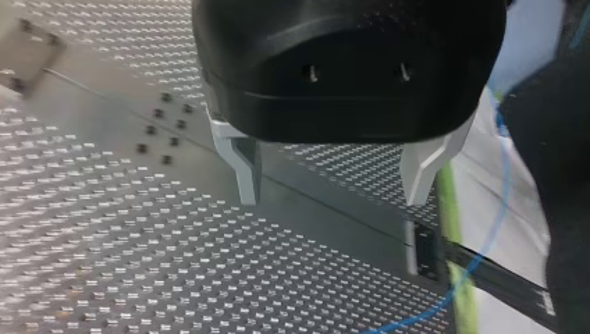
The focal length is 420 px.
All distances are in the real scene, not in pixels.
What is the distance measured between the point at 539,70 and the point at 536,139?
203mm

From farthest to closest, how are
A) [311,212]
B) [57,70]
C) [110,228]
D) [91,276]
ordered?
[311,212] → [57,70] → [110,228] → [91,276]

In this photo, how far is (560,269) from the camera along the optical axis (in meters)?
0.914

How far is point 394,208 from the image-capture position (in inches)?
28.32

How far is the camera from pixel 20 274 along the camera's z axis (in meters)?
0.369

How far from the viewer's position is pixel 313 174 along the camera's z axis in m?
0.645

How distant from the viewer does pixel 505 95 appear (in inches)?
48.59

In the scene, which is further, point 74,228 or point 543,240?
point 543,240

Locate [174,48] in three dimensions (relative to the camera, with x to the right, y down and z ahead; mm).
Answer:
(-178, -188, 604)

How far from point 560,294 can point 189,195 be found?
79.5 cm

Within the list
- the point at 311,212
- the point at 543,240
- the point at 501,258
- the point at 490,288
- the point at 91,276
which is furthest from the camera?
the point at 543,240

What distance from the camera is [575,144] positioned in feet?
3.409

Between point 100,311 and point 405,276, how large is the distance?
436mm

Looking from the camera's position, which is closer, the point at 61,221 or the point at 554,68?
the point at 61,221

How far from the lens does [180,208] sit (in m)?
0.488

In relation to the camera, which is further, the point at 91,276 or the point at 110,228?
the point at 110,228

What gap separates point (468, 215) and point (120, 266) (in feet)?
2.202

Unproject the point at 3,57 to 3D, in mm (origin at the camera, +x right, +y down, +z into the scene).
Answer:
(-314, -130, 446)

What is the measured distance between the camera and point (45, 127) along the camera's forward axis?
44.3cm

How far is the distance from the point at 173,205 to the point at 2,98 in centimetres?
20.2

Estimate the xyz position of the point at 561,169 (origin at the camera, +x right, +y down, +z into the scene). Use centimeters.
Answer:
(65.0, -2.8, 105.4)

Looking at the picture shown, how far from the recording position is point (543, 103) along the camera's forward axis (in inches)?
44.54

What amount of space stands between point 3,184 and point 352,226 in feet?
1.434
